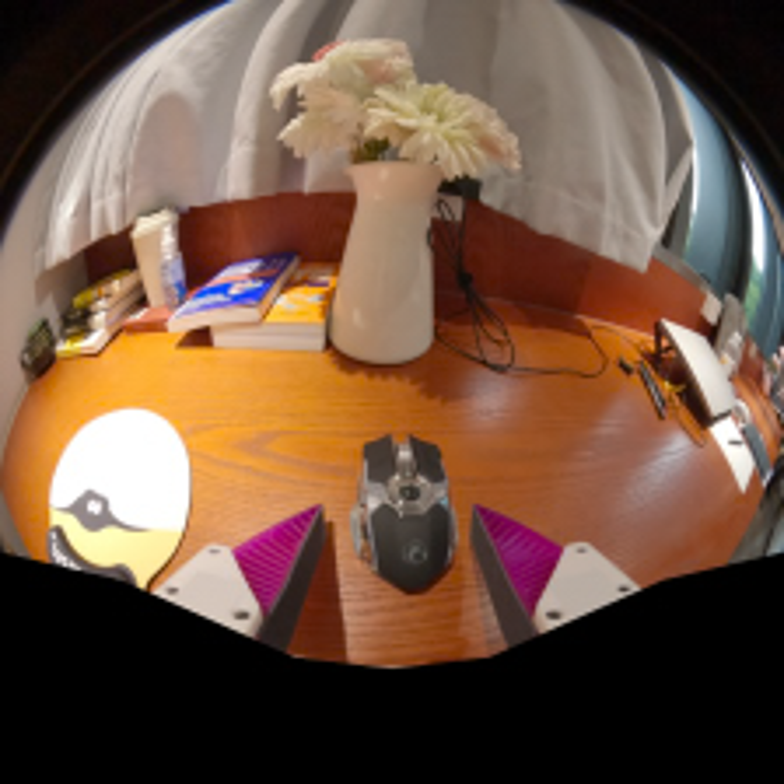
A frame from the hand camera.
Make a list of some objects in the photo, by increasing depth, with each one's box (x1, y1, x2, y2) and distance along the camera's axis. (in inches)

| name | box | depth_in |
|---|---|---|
| black computer mouse | [350, 438, 458, 592] | 6.9 |
| white vase | [329, 161, 441, 364] | 12.4 |
| clear plastic bottle | [161, 224, 186, 312] | 13.4 |
| book | [210, 262, 340, 350] | 13.4 |
| book | [168, 252, 298, 332] | 13.7 |
| book | [122, 304, 172, 332] | 14.1 |

